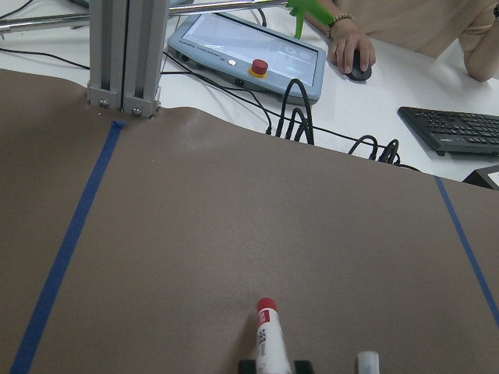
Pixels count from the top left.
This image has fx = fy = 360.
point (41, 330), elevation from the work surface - 0.0 centimetres.
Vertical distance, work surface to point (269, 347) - 7.9 centimetres.
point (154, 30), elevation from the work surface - 10.1 centimetres.
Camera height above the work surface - 26.3 centimetres.
